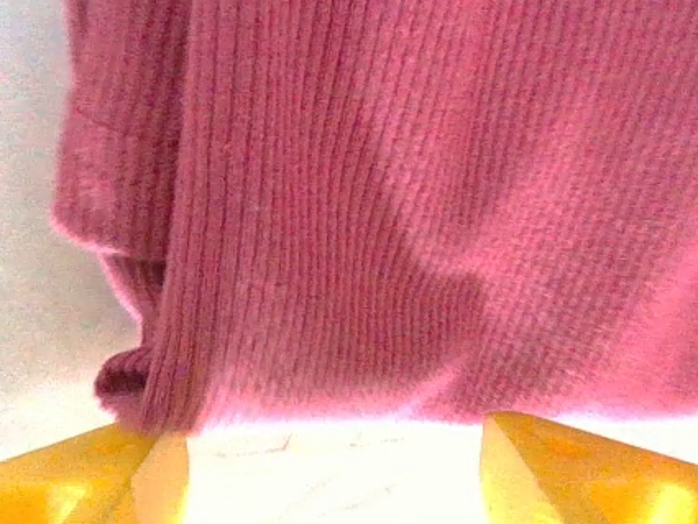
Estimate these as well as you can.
1. State whether the ribbed red cloth at x=467, y=102 appears left or right of the gripper. Tell me briefly.
For the ribbed red cloth at x=467, y=102, it's right.
2. How far away from the viewer does the ribbed red cloth at x=467, y=102 sit (centimetres)? Tell me briefly.
Roughly 9 cm.
